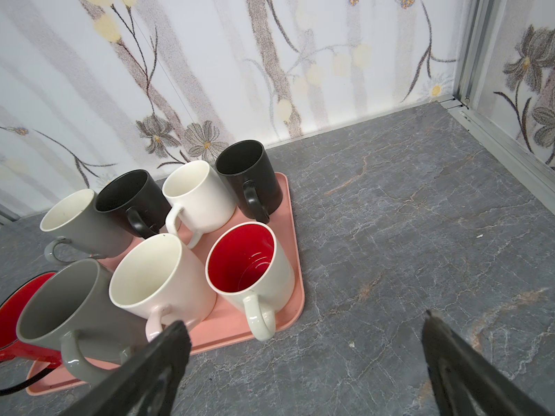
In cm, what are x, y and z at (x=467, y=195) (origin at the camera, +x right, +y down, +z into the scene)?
(27.3, -1.7, 30.5)

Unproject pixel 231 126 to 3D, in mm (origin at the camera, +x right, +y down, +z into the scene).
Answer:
(-103, -181, 560)

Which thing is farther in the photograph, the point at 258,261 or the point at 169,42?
the point at 169,42

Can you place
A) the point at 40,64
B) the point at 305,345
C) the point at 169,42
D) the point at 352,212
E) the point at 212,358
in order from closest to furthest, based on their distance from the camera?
the point at 305,345, the point at 212,358, the point at 352,212, the point at 169,42, the point at 40,64

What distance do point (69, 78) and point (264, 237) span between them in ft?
1.684

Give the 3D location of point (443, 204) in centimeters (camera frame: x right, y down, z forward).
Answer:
(23.8, -0.4, 30.9)

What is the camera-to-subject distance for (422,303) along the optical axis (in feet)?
0.814

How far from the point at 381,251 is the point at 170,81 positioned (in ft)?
1.650

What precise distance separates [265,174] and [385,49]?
35.4cm

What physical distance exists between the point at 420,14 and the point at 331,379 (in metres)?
0.573

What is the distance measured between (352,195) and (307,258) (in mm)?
126

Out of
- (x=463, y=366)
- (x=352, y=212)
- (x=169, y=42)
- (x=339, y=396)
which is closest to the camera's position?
(x=463, y=366)

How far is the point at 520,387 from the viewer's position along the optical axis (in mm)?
184

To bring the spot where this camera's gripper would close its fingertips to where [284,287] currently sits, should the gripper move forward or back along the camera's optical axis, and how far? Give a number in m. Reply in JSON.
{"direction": "forward", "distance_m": 0.184}

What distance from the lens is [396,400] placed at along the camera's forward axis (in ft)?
0.693

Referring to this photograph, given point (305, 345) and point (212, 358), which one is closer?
point (305, 345)

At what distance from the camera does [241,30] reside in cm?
43.5

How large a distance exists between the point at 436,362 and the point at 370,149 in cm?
40.0

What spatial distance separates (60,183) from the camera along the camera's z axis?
675mm

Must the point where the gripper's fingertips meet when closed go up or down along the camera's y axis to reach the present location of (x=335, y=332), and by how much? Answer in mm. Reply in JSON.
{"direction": "down", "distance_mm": 85}

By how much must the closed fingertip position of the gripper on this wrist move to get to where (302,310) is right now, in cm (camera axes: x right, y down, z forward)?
(2.2, 6.7, 18.8)

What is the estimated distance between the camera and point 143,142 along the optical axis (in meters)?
0.594

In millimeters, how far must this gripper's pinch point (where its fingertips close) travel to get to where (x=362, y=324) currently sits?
200

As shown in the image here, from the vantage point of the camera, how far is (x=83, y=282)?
1.023ft

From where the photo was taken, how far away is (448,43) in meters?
0.429

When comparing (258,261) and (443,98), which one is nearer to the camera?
(258,261)

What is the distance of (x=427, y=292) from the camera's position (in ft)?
0.831
